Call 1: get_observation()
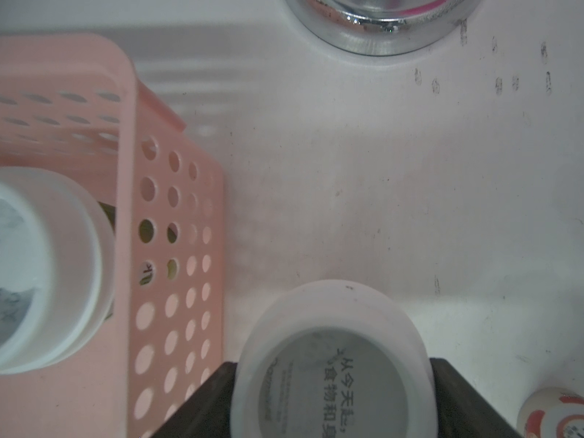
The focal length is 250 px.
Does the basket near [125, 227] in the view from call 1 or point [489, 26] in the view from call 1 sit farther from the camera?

point [489, 26] in the view from call 1

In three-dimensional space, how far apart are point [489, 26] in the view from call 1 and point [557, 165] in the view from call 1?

9.6 cm

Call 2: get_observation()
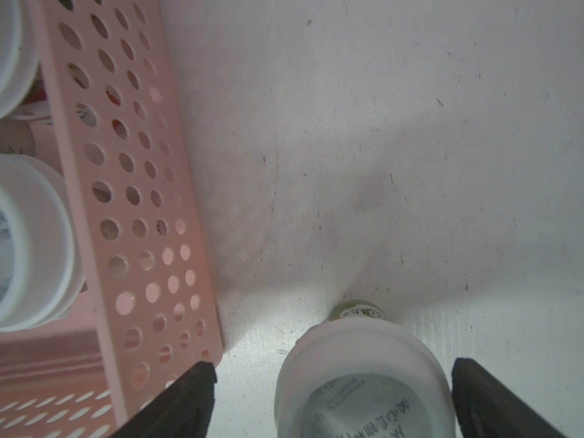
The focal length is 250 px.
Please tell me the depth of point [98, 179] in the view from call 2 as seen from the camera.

9.9 cm

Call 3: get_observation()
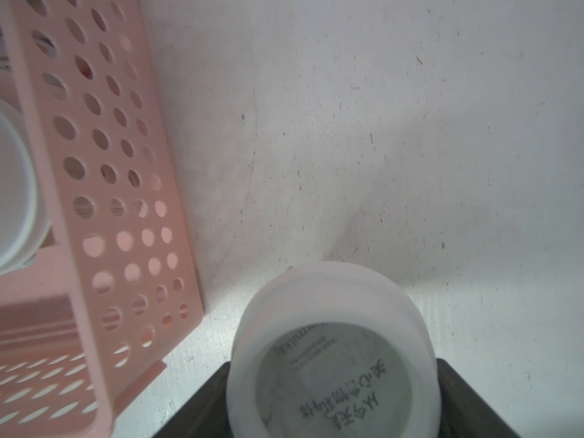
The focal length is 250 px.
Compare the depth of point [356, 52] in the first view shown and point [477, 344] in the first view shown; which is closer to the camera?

point [477, 344] in the first view shown

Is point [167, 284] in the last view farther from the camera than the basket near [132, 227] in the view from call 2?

yes

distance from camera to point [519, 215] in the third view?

14.2 cm

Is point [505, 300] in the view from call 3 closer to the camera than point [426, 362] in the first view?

no

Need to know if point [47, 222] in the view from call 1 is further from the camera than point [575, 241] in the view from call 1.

no

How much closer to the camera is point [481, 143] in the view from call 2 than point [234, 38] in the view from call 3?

2.2 cm

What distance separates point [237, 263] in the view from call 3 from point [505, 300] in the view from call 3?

17.8 cm

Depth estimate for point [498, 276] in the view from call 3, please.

14.5 cm

